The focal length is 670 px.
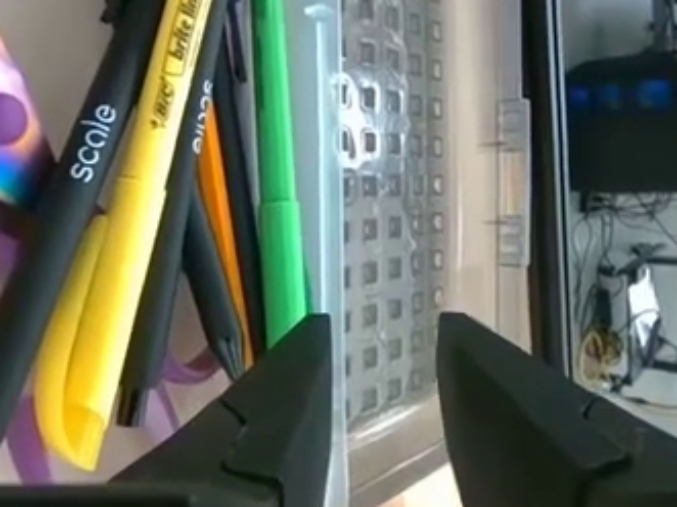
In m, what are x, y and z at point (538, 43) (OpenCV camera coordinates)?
(0.109, -0.114, 0.360)

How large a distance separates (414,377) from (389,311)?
1.48 inches

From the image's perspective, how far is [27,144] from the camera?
0.130m

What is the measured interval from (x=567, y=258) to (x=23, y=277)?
1.065ft

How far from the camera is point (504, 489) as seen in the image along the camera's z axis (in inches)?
3.08

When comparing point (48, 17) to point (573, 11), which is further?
point (573, 11)

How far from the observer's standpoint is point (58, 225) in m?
0.132

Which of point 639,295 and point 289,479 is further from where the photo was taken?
point 639,295

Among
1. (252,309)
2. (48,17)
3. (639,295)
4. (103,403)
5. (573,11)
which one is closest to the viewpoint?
(103,403)

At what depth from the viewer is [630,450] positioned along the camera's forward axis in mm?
64

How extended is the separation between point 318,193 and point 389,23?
108 millimetres

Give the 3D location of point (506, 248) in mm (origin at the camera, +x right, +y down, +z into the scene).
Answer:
(77, -3, 308)

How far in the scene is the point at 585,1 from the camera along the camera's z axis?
8.345 ft

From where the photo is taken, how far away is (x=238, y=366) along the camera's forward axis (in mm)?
178

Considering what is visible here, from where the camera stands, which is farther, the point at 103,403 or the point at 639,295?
the point at 639,295

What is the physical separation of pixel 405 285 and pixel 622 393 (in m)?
2.906

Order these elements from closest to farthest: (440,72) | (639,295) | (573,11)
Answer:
(440,72), (573,11), (639,295)

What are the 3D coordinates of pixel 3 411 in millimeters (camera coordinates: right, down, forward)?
(-61, 29, 121)

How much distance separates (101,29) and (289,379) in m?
0.131

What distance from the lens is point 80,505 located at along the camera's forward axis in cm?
3.5

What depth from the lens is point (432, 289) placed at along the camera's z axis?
0.299m

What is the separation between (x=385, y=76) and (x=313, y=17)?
0.272 feet

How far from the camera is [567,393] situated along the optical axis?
77mm
